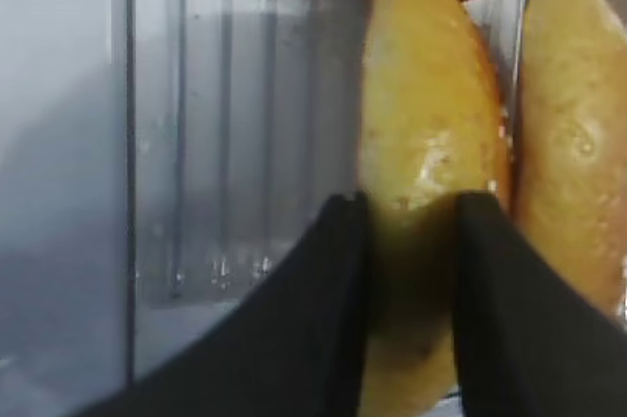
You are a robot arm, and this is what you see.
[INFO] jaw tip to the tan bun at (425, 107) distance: 27 millimeters
